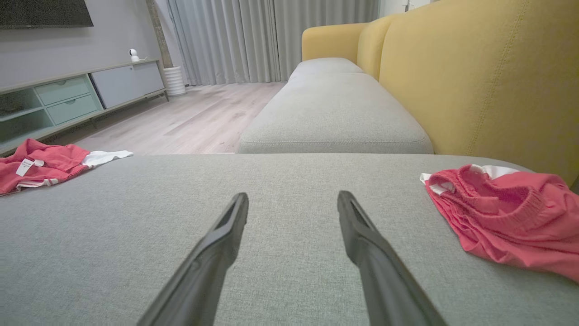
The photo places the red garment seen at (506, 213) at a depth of 22.2 cm.
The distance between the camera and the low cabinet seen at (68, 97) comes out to 169.4 cm.
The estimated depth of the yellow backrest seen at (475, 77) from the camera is 47.6 cm.
